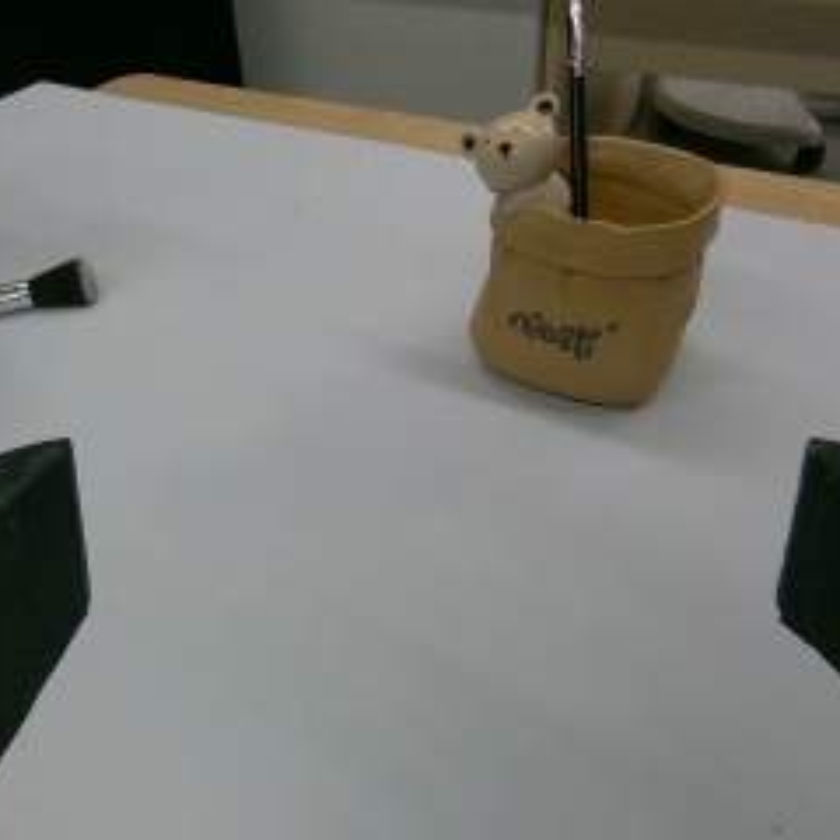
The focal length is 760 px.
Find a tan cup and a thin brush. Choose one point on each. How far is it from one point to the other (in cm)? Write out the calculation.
Tan cup: pixel (589, 295), depth ≈ 25.6 cm
Thin brush: pixel (61, 288), depth ≈ 36.3 cm
Gap across the image ≈ 22.1 cm
Depth gap = 36.3 - 25.6 = 10.7 cm
Straight-line distance = √(gap across the image² + depth gap²) = √(22.1² + 10.7²) = 24.6 cm
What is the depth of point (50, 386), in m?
0.328
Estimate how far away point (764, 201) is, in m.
0.434
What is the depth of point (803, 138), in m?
1.646
